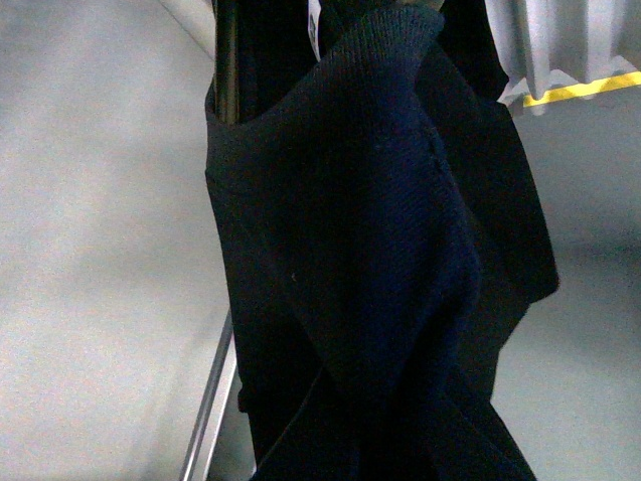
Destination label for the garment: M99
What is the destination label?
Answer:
The destination label is M99.
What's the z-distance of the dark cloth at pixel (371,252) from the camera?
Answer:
About 6.3 centimetres.
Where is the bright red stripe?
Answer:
There is no bright red stripe; the bright stripe, at the upper right, is yellow.
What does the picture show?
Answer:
Dark, bunched fabric hangs in front of pale grey surfaces, with a metal rod at the lower left and a pale wavy-edged item beside a yellow stripe at the upper right.
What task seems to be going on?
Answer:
Handling or hanging up fabric
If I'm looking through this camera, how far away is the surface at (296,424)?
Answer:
About 6.0 centimetres.
